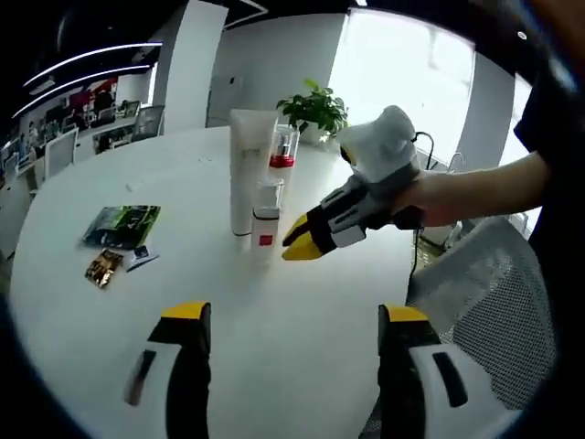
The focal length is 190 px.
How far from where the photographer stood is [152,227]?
25.8cm

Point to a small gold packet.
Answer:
[103,267]

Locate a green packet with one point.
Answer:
(122, 225)

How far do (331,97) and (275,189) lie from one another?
0.947 meters

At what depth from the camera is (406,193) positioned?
173mm

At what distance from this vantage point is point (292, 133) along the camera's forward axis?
0.767 ft

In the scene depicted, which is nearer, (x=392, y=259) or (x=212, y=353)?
(x=212, y=353)

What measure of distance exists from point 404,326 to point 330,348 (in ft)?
0.421

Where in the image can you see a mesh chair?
(499, 302)

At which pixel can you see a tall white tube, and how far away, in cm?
(246,165), 19.9 cm

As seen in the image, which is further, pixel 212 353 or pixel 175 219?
pixel 175 219

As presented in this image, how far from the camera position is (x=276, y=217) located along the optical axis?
211 millimetres

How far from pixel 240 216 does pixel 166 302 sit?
0.142 m

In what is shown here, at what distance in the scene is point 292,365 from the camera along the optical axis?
150mm

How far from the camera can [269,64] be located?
2.237m

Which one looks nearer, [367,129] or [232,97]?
[367,129]

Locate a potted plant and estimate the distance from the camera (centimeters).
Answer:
[316,106], 85.6 centimeters

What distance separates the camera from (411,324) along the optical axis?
2.97 inches

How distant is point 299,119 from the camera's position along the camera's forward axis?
2.949ft

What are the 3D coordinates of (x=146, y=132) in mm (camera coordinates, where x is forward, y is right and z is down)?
(1403, -1559, -911)

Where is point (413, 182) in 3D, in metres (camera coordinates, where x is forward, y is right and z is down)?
(0.169, 0.120, -0.038)

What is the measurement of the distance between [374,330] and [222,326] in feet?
0.581

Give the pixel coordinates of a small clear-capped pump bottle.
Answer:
[266,225]
